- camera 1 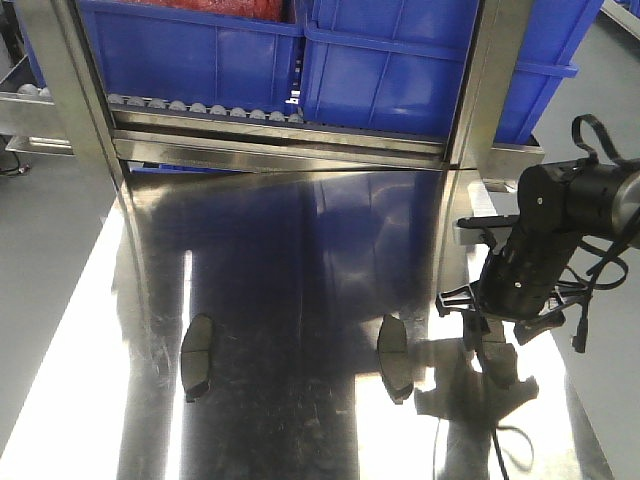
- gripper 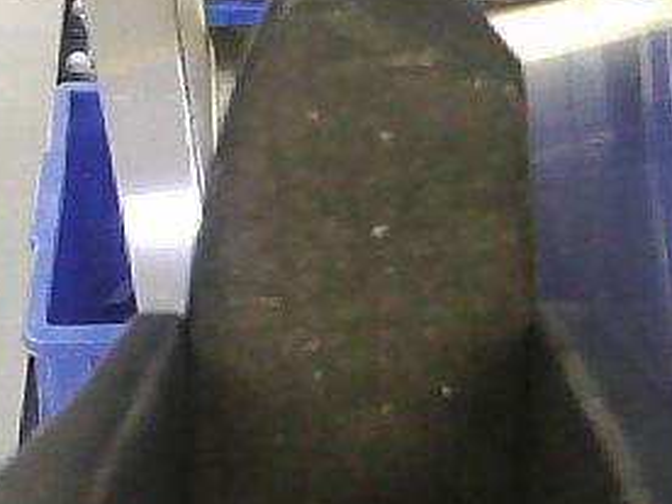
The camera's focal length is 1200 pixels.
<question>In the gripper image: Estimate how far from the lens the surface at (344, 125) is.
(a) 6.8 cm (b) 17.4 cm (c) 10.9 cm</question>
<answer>c</answer>
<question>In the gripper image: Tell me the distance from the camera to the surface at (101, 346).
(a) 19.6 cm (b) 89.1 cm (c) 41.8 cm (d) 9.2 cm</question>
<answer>b</answer>
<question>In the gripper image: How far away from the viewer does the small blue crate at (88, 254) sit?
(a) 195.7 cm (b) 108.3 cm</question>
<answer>b</answer>
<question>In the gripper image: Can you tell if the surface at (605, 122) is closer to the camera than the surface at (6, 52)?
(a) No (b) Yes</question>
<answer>b</answer>
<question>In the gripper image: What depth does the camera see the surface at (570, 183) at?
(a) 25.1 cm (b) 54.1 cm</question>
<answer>b</answer>
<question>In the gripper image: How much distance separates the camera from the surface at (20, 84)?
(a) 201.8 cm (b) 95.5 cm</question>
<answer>a</answer>
